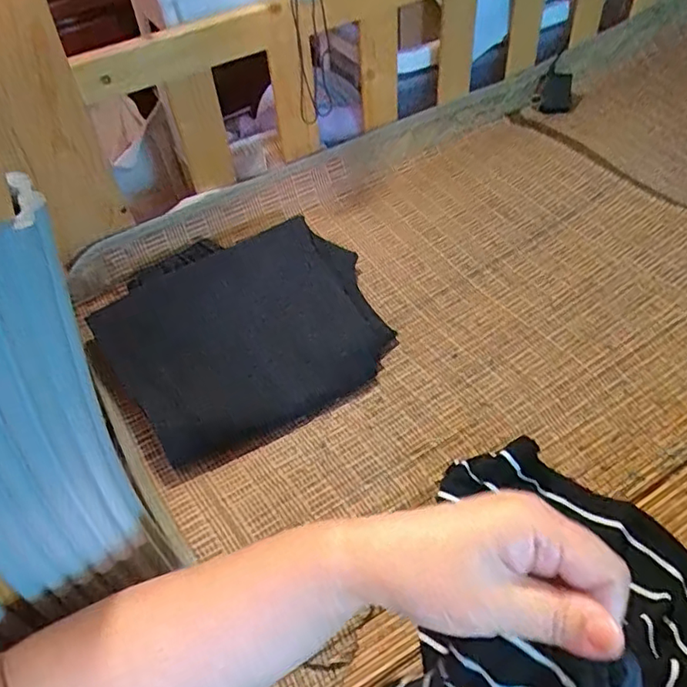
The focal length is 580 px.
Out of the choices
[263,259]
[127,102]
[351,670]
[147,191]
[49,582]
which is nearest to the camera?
[49,582]

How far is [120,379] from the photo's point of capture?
62.1cm

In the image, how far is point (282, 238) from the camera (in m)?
0.721

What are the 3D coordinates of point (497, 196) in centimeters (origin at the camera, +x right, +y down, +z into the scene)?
(21.9, -21.0, 82.8)

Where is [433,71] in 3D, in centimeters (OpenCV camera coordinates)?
(13.5, -40.5, 86.6)

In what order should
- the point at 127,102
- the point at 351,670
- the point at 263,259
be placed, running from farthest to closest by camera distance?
the point at 127,102, the point at 263,259, the point at 351,670

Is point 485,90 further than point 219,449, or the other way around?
point 485,90

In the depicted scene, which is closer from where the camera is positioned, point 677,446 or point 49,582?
point 49,582

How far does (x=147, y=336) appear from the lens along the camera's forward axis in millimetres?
659

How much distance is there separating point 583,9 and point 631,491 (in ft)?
2.617

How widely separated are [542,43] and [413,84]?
0.796 ft

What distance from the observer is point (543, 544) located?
23.3cm

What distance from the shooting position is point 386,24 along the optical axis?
30.73 inches

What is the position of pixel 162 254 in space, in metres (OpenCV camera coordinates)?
(-0.235, -0.115, 0.754)

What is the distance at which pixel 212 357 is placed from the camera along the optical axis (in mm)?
637

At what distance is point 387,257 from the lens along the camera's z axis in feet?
2.552

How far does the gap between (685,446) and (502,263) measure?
0.300 meters

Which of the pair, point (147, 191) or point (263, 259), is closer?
point (263, 259)

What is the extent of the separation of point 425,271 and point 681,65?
2.137 feet

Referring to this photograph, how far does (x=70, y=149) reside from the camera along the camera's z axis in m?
0.626

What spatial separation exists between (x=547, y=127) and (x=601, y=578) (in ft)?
2.869

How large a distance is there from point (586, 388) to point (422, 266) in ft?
0.837

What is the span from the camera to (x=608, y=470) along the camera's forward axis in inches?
21.92
